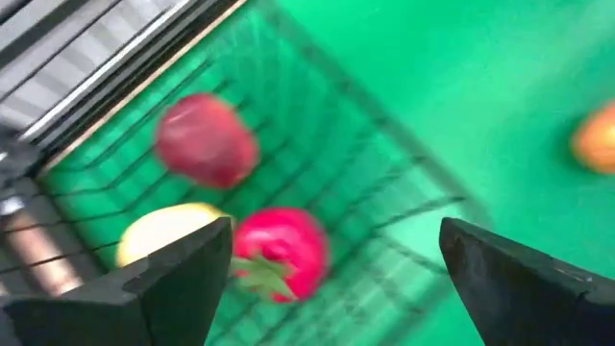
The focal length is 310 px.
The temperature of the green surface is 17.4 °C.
Report the depth value at the red apple at column 206, row 140. I need it in mm. A rough figure will do. Answer in JSON.
Answer:
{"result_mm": 225}
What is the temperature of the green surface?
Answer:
17.4 °C
Q: distance between the spot at column 359, row 206 and the red apple at column 206, row 140, in mm? A rough figure will do. Answer in JSON.
Answer:
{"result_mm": 138}
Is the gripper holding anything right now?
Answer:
No, there is nothing between its fingers.
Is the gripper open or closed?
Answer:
It is open.
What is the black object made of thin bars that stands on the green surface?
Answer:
It is a wire basket or rack.
